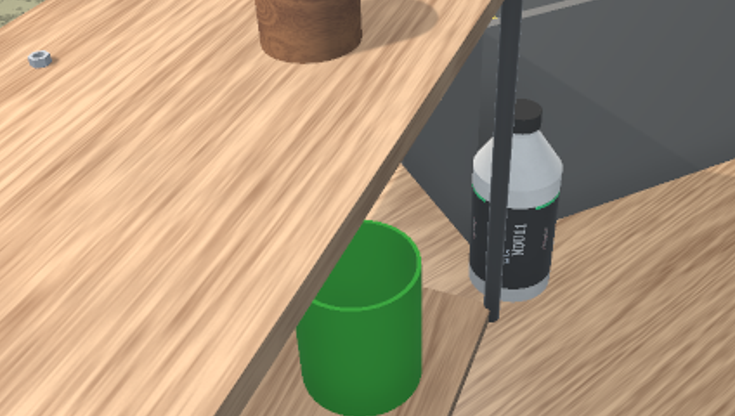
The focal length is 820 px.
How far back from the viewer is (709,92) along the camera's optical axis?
2.484 feet

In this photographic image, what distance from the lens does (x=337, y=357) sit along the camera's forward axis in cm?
55.2

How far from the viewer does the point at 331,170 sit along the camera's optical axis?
33.2 cm

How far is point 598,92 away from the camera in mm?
696

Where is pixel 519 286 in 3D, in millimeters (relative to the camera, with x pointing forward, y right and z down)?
(679, 125, 65)

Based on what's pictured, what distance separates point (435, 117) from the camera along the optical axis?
0.734 meters

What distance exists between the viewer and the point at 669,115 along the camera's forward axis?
0.752 metres

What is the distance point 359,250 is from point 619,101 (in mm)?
279

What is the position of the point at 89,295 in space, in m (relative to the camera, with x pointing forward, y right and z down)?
(0.281, -0.096, 0.030)

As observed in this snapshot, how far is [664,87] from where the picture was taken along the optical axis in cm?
72.7

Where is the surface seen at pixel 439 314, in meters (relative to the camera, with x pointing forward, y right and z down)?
(0.663, 0.058, 0.086)

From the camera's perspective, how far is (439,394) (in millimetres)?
602

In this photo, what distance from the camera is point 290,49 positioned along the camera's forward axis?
40.0 cm
